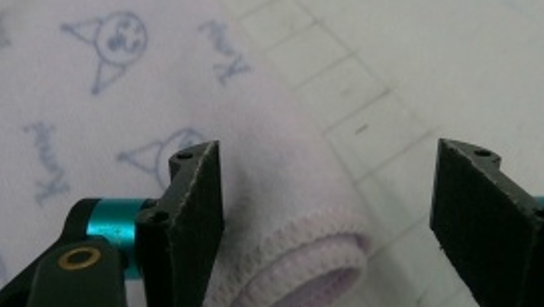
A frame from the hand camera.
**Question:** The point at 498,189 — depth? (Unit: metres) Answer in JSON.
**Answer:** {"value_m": 0.073}

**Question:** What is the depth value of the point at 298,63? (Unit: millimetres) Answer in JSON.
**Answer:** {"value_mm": 148}

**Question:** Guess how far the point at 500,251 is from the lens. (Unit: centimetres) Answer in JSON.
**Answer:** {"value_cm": 7.2}

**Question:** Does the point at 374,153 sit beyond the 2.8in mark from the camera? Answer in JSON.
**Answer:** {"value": true}

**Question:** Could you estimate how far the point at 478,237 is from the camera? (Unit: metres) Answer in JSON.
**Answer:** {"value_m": 0.079}

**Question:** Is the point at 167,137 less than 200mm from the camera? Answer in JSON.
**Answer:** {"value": true}

